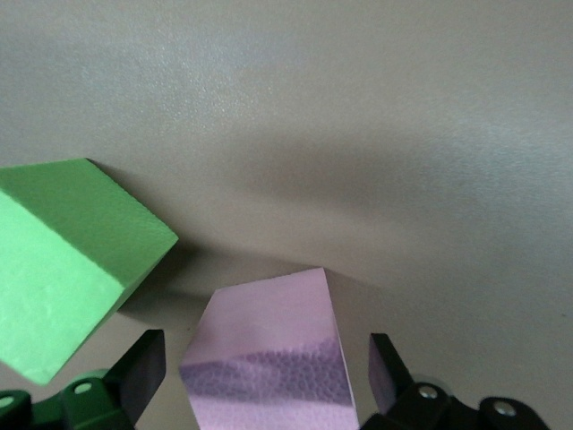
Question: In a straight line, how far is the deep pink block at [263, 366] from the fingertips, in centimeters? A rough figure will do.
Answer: Estimated at 4 centimeters.

